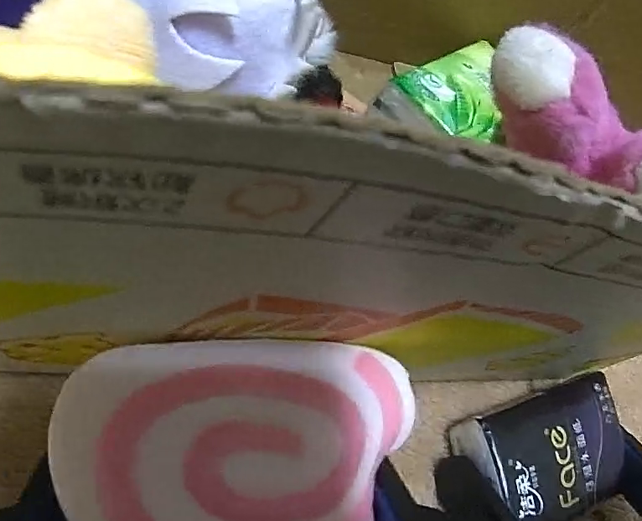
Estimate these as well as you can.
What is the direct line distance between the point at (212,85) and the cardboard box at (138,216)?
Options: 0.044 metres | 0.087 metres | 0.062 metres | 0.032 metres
0.062 metres
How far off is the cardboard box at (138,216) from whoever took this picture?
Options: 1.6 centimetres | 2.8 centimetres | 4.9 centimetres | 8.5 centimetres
4.9 centimetres
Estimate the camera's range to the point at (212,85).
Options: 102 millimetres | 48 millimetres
102 millimetres
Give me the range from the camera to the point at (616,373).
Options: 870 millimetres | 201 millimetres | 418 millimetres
201 millimetres
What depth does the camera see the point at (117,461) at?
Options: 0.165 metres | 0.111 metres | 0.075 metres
0.075 metres
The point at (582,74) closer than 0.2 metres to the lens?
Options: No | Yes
Yes
